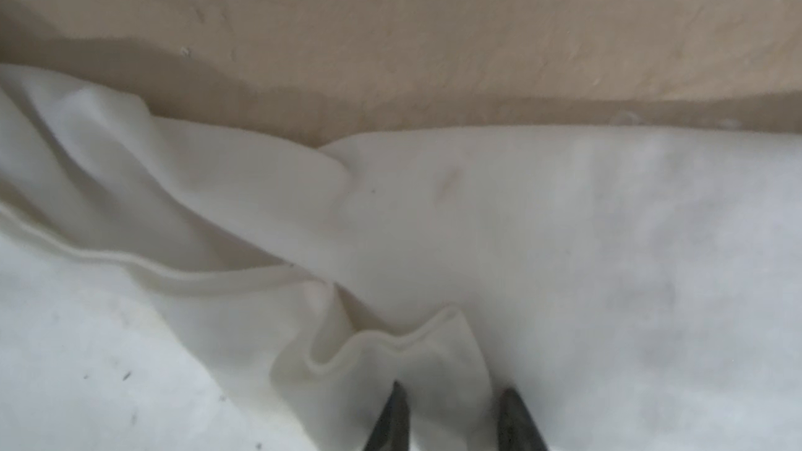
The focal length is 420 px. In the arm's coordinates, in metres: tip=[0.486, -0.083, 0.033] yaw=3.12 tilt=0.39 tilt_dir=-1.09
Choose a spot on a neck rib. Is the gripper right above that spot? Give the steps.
Neck rib: pixel (140, 257)
Spot straight below the gripper: (451, 412)
Offset right in the image ≈ -0.072 m
Offset up in the image ≈ 0.031 m
Image right, in the arm's axes = (cos(yaw), sin(yaw)) = (cos(3.12), sin(3.12)) = (-1.000, 0.022)
Image up, in the arm's axes = (-sin(yaw), cos(yaw)) = (-0.022, -1.000)
Move = offset right × image right + offset up × image up = -0.072 × (-1.000, 0.022) + 0.031 × (-0.022, -1.000) = (0.071, -0.033) m
Goal = tip + move = (0.486, -0.083) + (0.071, -0.033) = (0.557, -0.116) m
Distance to move = √(0.071² + (-0.033)²) = 0.078 m
Lined up (within 0.02 m)? 0.078 ≥ 0.02, so no
